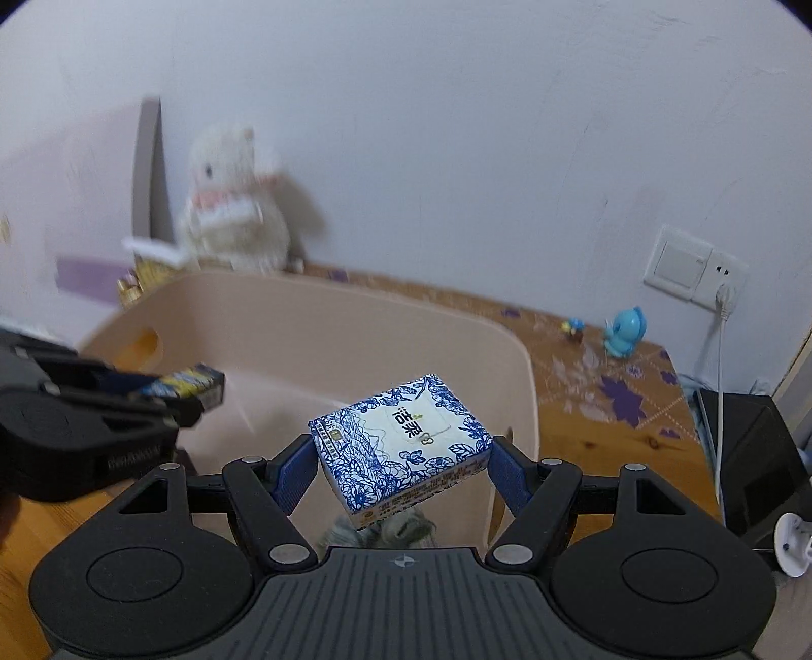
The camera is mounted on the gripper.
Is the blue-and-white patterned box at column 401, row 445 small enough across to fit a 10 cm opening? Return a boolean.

True

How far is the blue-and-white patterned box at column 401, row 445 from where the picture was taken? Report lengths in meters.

About 0.129 m

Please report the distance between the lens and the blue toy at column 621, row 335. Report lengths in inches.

About 16.9 in

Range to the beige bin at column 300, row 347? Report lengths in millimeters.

About 315 mm

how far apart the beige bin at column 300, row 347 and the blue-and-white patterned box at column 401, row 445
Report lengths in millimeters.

About 209 mm

